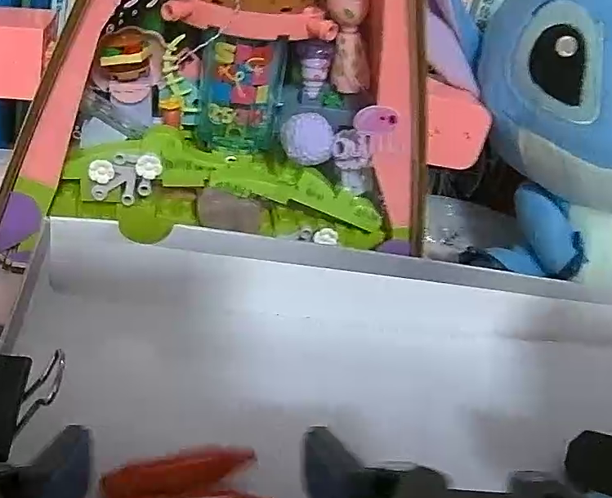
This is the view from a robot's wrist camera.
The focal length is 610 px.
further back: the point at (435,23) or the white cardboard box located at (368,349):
the point at (435,23)
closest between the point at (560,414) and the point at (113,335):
the point at (113,335)
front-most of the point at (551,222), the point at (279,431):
the point at (279,431)
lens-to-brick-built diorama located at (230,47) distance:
21.2 centimetres
